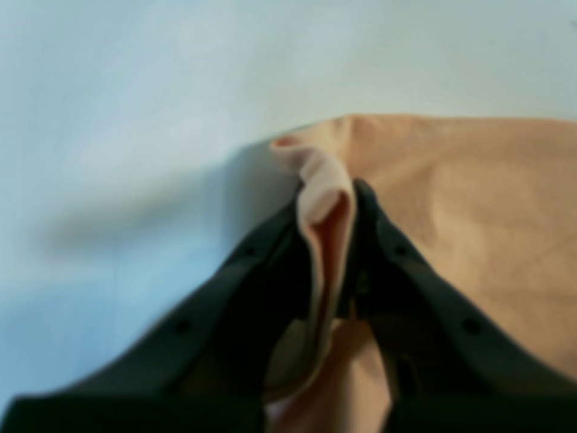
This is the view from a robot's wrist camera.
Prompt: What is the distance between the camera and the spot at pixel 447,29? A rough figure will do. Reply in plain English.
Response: The spot at pixel 447,29 sits about 6 inches away.

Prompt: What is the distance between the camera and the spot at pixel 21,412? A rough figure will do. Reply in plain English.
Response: The spot at pixel 21,412 sits about 2 inches away.

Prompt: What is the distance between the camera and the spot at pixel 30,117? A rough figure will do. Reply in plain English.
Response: The spot at pixel 30,117 sits about 5 inches away.

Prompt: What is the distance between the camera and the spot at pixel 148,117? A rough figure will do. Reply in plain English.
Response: The spot at pixel 148,117 sits about 5 inches away.

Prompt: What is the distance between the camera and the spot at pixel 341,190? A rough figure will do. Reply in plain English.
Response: The spot at pixel 341,190 sits about 4 inches away.

